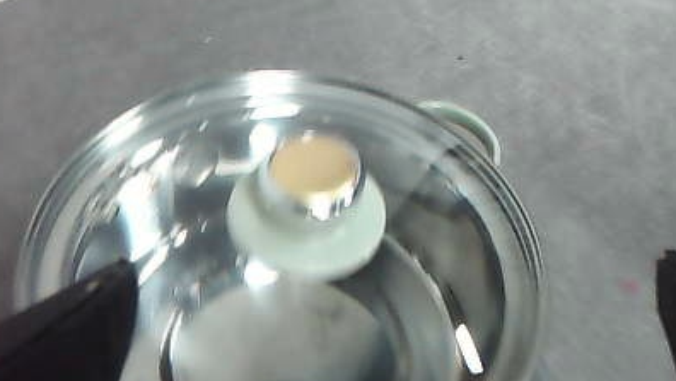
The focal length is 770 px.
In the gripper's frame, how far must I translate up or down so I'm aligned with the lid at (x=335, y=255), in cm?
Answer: down by 10 centimetres
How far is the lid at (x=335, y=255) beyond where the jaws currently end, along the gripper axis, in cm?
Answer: 18 centimetres
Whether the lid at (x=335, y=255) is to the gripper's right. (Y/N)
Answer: N
